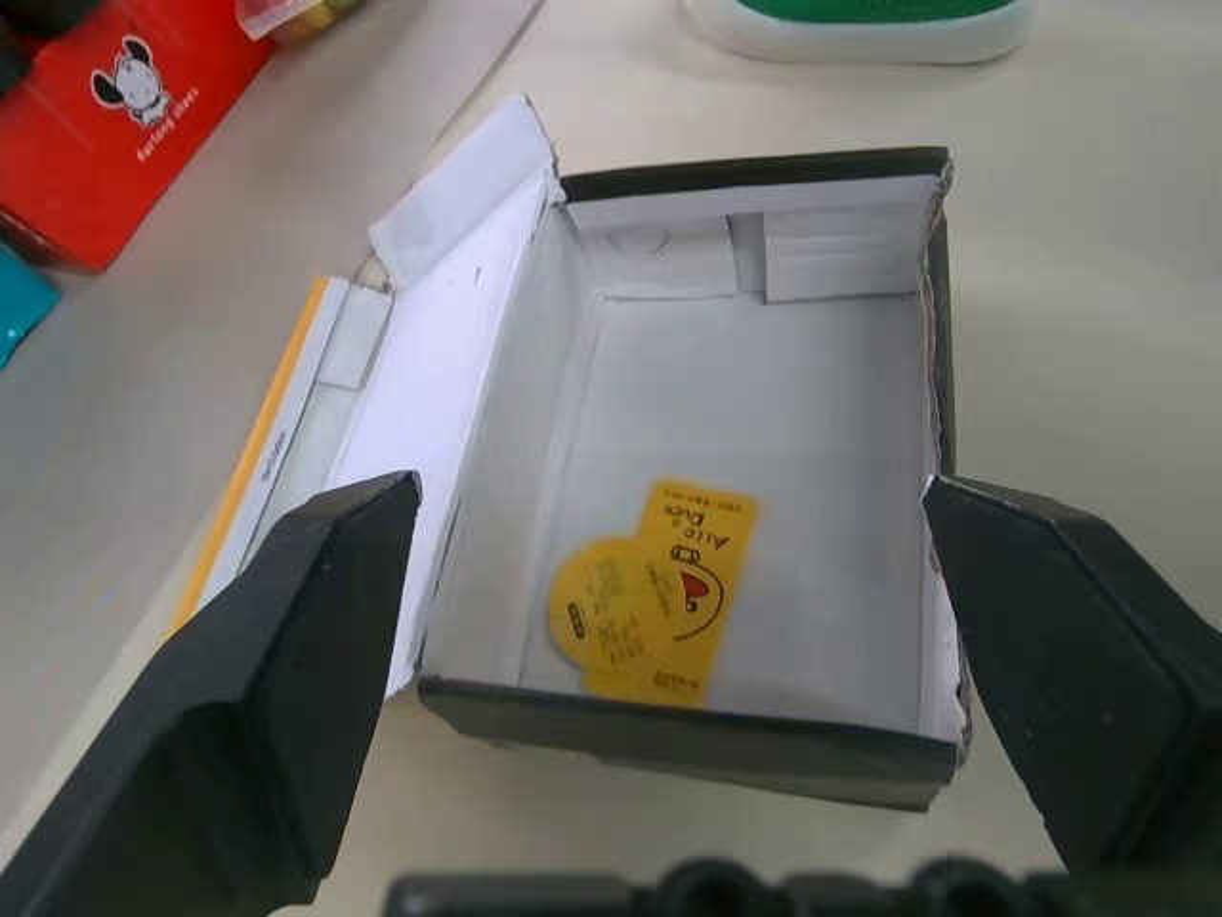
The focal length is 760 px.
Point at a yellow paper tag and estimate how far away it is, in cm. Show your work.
Location: (617, 600)
Endpoints: (548, 614), (681, 598)
Apparent size = √((681 - 548)² + (614 - 598)²) = 134 px
Actual size ≈ 4.3 cm
Depth = focal length · actual size / apparent size = 760 · 4.3 / 134 = 24.4 cm
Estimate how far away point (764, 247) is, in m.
0.26
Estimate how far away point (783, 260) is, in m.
0.25
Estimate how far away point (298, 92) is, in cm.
41.5
